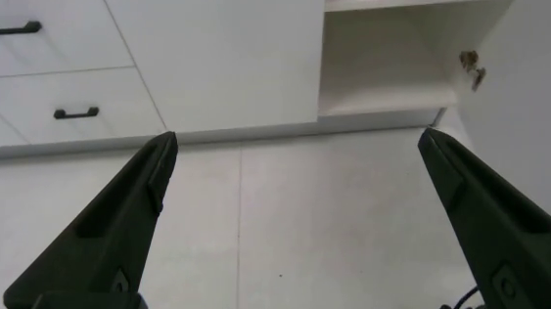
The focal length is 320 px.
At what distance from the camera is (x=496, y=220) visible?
0.09 metres

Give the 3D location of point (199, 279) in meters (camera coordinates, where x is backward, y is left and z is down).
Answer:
(-0.663, 0.160, 0.263)

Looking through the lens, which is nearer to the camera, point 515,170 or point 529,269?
point 529,269

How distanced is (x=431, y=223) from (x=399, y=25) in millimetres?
636

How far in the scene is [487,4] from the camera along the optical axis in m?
0.65

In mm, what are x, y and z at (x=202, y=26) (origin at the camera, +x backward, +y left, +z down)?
(-571, 130, -228)

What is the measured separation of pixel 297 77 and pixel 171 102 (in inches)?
10.93

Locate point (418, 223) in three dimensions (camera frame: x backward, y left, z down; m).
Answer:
(-0.713, -0.325, 0.157)

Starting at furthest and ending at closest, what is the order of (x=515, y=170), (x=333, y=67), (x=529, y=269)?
1. (x=333, y=67)
2. (x=515, y=170)
3. (x=529, y=269)

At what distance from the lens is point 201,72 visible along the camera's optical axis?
647 millimetres

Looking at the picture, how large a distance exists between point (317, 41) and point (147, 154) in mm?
564

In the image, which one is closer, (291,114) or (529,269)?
(529,269)

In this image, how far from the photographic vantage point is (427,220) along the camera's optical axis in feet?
2.35

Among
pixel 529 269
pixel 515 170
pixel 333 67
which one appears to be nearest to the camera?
pixel 529 269

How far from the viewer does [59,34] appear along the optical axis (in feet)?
1.86

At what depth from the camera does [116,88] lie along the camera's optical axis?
2.166ft

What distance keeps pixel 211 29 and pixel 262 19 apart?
0.09 m

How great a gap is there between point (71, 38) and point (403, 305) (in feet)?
2.61

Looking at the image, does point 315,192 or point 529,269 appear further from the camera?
point 315,192

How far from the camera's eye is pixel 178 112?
0.72m

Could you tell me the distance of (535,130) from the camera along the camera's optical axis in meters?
0.58

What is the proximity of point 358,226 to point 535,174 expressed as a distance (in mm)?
357

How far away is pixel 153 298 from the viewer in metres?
0.64
